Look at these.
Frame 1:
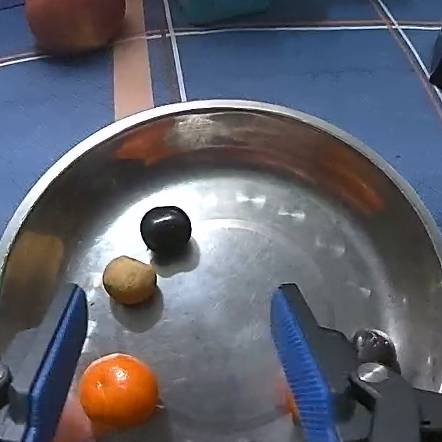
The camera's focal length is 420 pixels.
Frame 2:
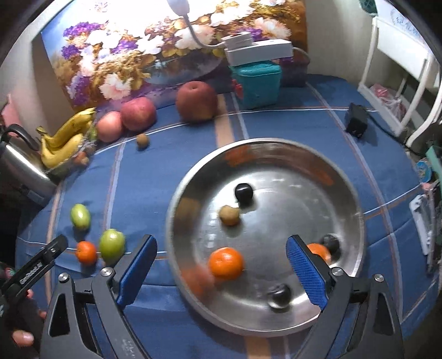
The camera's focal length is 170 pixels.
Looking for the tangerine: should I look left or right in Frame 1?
left
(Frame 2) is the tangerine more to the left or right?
left
